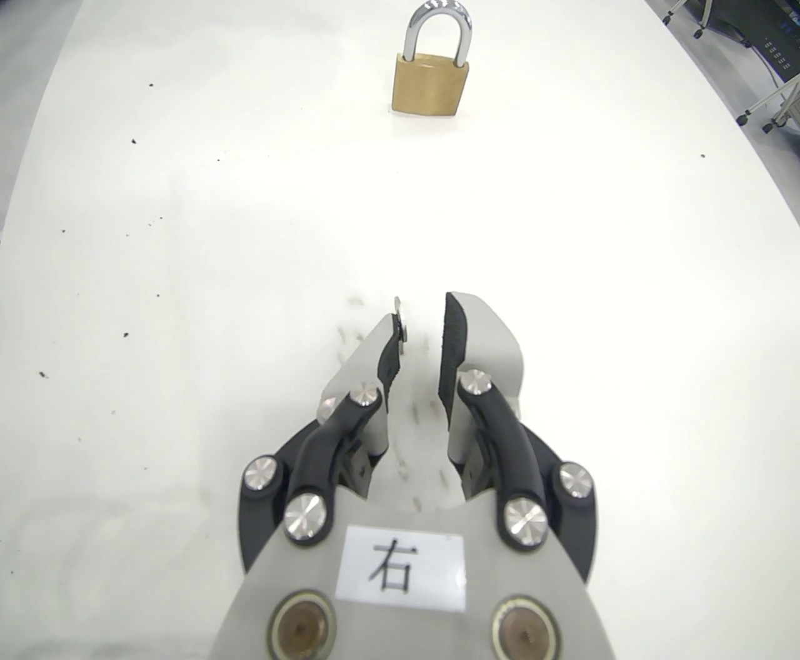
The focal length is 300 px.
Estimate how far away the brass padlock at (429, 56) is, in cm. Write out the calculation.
Physical size: about 4.0 cm
Edges: (400, 53), (465, 60)
Size in pixels = sqrt((465 - 400)^2 + (60 - 53)^2) = 65 px
Depth = focal length * physical size / size in pixels = 300 * 4.0 / 65 = 18.5 cm
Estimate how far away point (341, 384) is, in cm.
9.1
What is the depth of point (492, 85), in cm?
21.0
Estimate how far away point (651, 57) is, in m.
0.259
